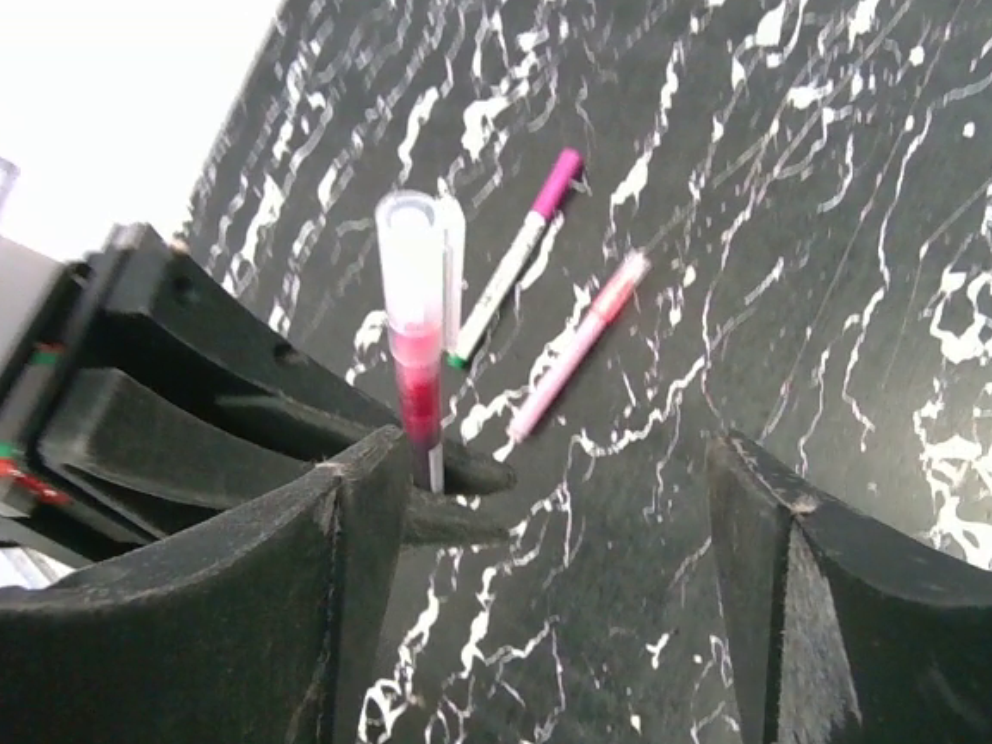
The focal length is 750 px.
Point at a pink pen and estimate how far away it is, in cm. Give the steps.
Position in the image: (579, 350)
Edge pixels: (511, 436), (644, 254)
Apparent span = √((644 − 511)² + (436 − 254)²) = 225 px
Actual span ≈ 12.2 cm
Distance from the camera = focal length × actual span ÷ apparent span = 750 × 12.2 ÷ 225 = 40.7 cm
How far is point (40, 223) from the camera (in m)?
0.56
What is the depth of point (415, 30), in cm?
52.9
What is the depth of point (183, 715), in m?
0.07
